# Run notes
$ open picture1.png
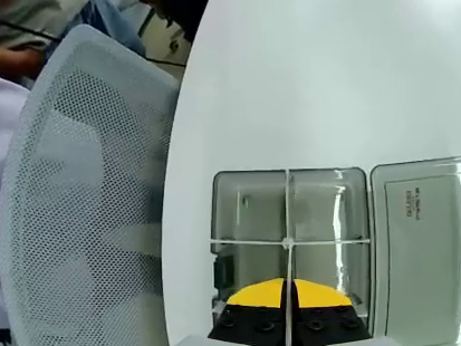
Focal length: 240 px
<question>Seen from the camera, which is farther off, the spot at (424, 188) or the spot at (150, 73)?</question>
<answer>spot at (150, 73)</answer>
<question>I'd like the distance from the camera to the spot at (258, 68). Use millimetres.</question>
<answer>254</answer>
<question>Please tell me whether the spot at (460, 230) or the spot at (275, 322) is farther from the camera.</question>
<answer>spot at (460, 230)</answer>
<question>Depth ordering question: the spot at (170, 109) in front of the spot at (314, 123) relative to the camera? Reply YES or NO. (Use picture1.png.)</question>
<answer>NO</answer>
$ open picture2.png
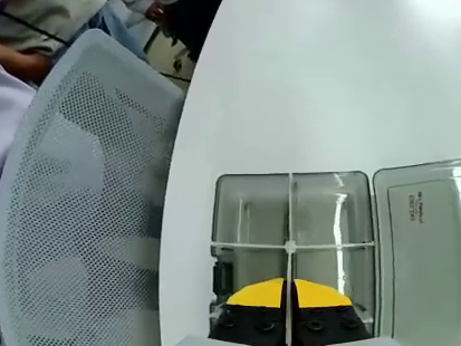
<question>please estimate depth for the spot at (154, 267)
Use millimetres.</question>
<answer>252</answer>
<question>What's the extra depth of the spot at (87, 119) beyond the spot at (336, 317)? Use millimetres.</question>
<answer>154</answer>
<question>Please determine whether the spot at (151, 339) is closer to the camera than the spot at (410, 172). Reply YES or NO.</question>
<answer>NO</answer>
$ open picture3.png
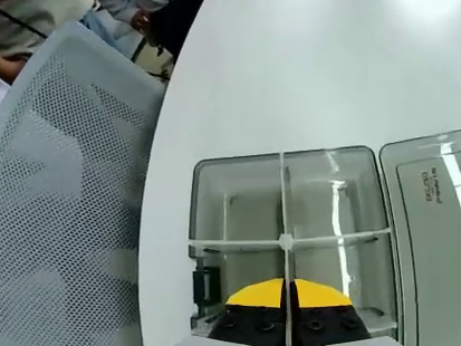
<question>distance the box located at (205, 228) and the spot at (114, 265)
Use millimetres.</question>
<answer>131</answer>
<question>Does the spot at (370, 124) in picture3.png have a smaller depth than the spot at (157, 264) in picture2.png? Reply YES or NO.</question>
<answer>YES</answer>
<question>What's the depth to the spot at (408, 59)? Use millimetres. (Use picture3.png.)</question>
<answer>194</answer>
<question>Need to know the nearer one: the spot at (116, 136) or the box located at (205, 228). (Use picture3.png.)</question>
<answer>box located at (205, 228)</answer>
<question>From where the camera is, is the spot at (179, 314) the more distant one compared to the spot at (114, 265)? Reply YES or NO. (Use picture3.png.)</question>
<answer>NO</answer>
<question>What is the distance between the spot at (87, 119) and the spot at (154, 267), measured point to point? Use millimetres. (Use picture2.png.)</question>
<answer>182</answer>
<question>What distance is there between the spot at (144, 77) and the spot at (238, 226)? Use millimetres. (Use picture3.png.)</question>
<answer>210</answer>
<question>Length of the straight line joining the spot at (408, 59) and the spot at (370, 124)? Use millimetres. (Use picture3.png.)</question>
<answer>125</answer>
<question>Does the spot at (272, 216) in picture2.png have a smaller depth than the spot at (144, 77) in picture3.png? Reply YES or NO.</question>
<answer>YES</answer>
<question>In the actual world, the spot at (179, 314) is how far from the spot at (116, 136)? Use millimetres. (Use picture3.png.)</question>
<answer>187</answer>
